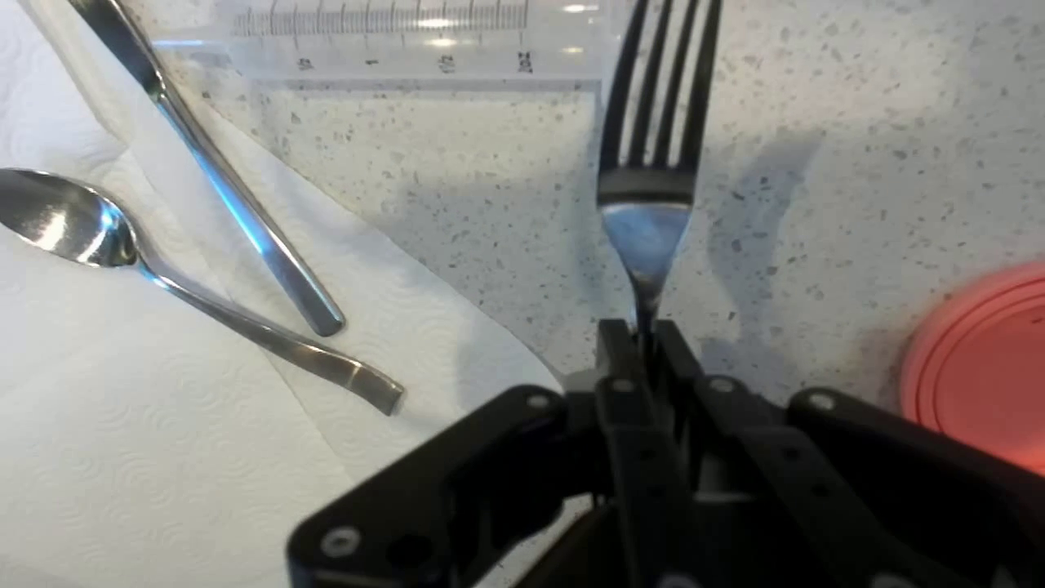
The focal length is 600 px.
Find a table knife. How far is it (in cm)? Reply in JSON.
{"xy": [220, 179], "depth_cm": 25.3}
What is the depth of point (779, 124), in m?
0.203
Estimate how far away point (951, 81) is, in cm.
18.9
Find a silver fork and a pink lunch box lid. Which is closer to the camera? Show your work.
Silver fork: pixel (646, 216), depth ≈ 15.8 cm
Pink lunch box lid: pixel (996, 367), depth ≈ 21.2 cm
Depths: 15.8 < 21.2
Answer: silver fork
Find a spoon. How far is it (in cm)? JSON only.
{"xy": [73, 218], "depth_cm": 26.2}
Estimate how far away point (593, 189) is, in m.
0.224
